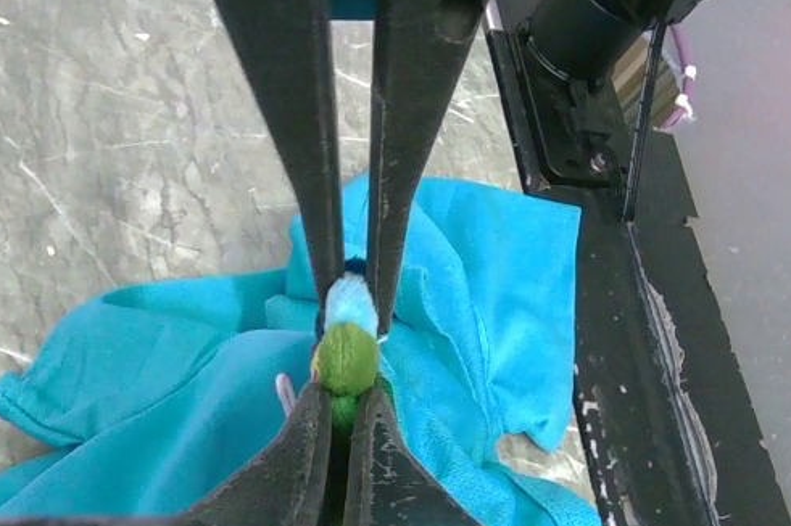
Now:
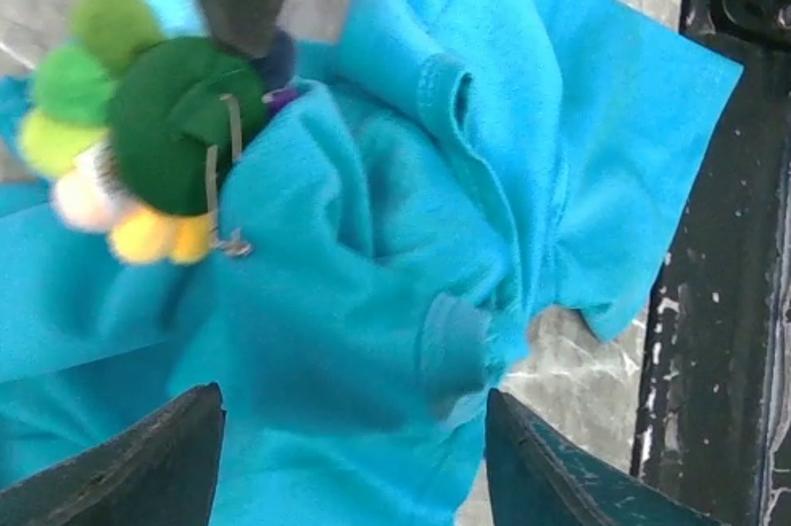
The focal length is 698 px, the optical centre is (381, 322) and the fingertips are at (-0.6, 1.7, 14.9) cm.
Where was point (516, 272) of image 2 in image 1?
[477, 415]
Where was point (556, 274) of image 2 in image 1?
[498, 408]
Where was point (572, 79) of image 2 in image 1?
[462, 251]
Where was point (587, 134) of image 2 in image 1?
[487, 291]
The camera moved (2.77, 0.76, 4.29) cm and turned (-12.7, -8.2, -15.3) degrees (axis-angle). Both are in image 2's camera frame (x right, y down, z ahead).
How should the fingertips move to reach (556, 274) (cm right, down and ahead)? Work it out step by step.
Same point in image 1: (498, 408)
Lens distortion: small
Without the rotation = (498, 408) rotated by (12.7, 8.2, 15.3) degrees = (595, 297)
Shift in x = 595 - 556 = 39 px
Pixels from centre = 595 - 381 = 214 px
Depth = (focal length * move right - pixels from centre * move ahead) / shift = (698 * 2.77 - 214 * 4.29) / 39 = (1933.46 - 918.06) / 39 = 1015.4 / 39 = 26.0 cm
Right of the camera = (x - centre x) * depth / focal length = (556 - 381) * 26.0 / 698 = 6.5 cm
Down from the camera = (y - centre y) * depth / focal length = (274 - 322) * 26.0 / 698 = -1.8 cm
Offset = (right, down, depth) - fingertips = (6.5, -1.8, 26.0) - (-0.6, 1.7, 14.9) = (7.1, -3.5, 11.1) cm
Between the fingers? no
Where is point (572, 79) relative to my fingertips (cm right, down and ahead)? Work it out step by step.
Same point in image 1: (462, 251)
Lens distortion: small
Without the rotation = (462, 251) rotated by (12.7, 8.2, 15.3) degrees = (610, 126)
Shift in y = 126 - 79 = 47 px
Pixels from centre = 126 - 322 = -196 px
Depth = (focal length * move down - pixels from centre * move ahead) / shift = (698 * 0.76 - (-196) * 4.29) / 47 = (530.48 - (-840.84)) / 47 = 1371.32 / 47 = 29.2 cm
Right of the camera = (x - centre x) * depth / focal length = (572 - 381) * 29.2 / 698 = 8.0 cm
Down from the camera = (y - centre y) * depth / focal length = (79 - 322) * 29.2 / 698 = -10.2 cm
Offset = (right, down, depth) - fingertips = (8.0, -10.2, 29.2) - (-0.6, 1.7, 14.9) = (8.6, -11.9, 14.3) cm
Between the fingers? no
